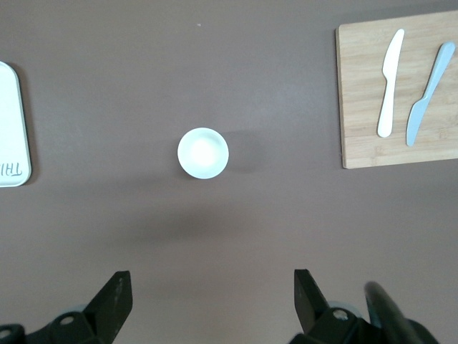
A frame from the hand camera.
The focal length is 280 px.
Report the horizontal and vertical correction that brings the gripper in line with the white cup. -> 3.0cm to the left and 6.6cm up.
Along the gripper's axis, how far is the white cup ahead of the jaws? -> Approximately 28.4cm.
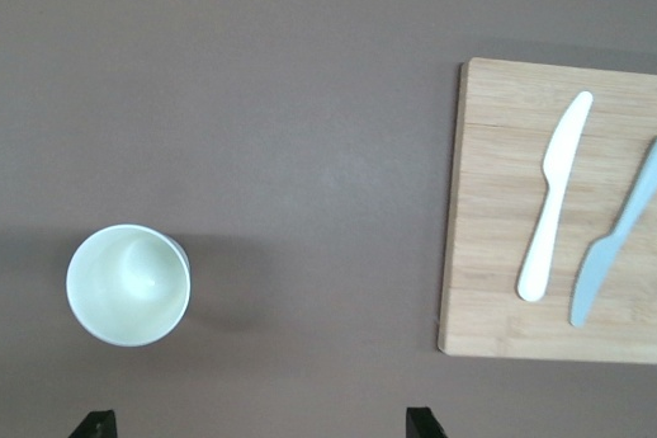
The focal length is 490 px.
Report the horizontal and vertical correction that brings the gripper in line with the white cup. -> 11.4cm to the left and 0.2cm up.
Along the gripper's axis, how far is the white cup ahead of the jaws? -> Approximately 21.6cm.
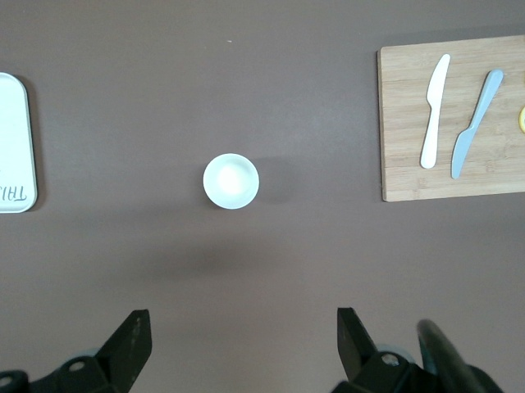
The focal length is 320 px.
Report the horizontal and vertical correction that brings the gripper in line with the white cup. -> 3.5cm to the left and 5.1cm up.
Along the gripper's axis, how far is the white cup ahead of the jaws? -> Approximately 30.1cm.
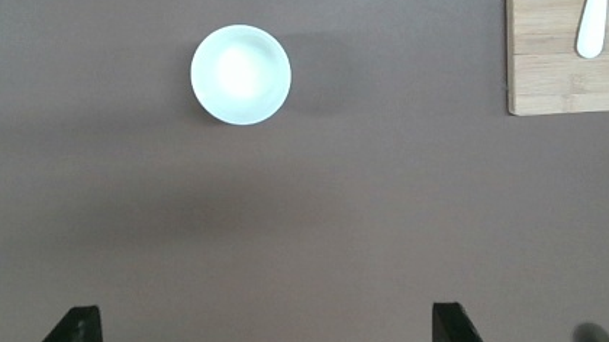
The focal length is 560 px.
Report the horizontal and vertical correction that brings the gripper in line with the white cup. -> 3.7cm to the left and 5.8cm up.
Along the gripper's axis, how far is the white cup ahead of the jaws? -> Approximately 29.5cm.
